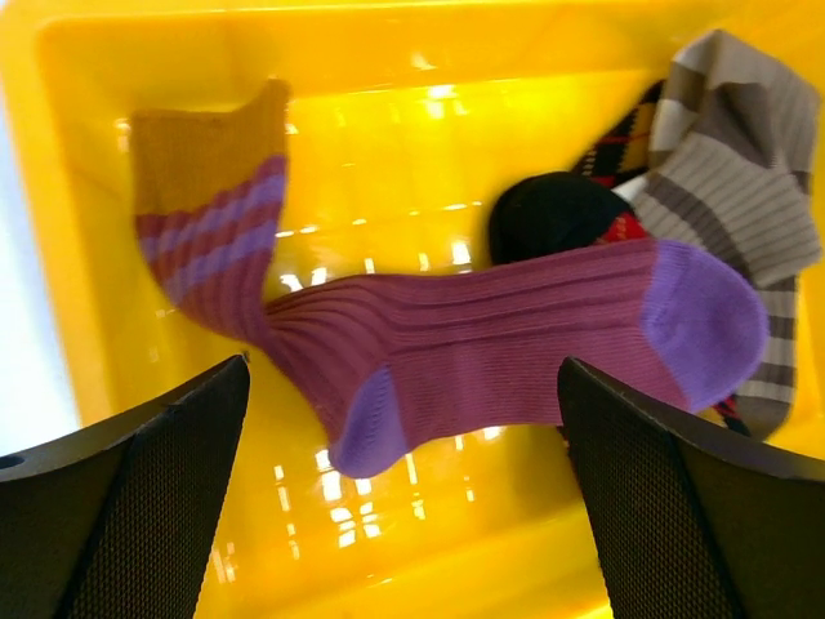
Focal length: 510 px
### To line the mustard cuff at pixel <206, 160> up horizontally with the dark argyle sock at pixel <567, 213> in the image, which way should it not slide, right or left?
Left

### If columns are counted from the image's left edge, is the dark argyle sock at pixel <567, 213>'s column number minus the mustard cuff at pixel <206, 160>'s positive or negative?
Positive

### If the gripper's lateral error is its position minus the brown-and-cream striped sock at pixel <748, 194>'s, with leftward positive in the camera view, is that error positive or negative?
Positive

### Of the two sideways gaps around the brown-and-cream striped sock at pixel <748, 194>, is the gap to the left border the larger one?
Yes

